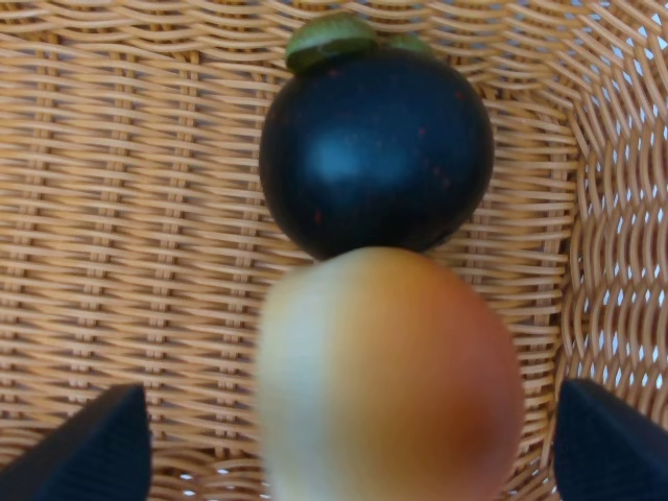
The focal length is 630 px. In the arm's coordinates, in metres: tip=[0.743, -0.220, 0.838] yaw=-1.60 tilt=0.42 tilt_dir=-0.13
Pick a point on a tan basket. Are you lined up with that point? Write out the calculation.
Tan basket: at (105, 209)
Going straight down, the gripper lands at: (334, 351)
Gap right in the image: about -0.076 m
Gap up in the image: about 0.049 m
Image right, in the arm's axes = (cos(yaw), sin(yaw)) = (cos(-1.60), sin(-1.60)) = (-0.029, -1.000)
Image up, in the arm's axes = (-sin(yaw), cos(yaw)) = (1.000, -0.029)
Move = gap right * image right + gap up * image up = -0.076 * (-0.029, -1.000) + 0.049 * (1.000, -0.029) = (0.051, 0.075) m
Target = tip + move = (0.743, -0.220) + (0.051, 0.075) = (0.794, -0.145) m
Length of the move = sqrt(0.051^2 + 0.075^2) = 0.091 m
Lined up (within 0.02 m)? 0.091 >= 0.02, so no
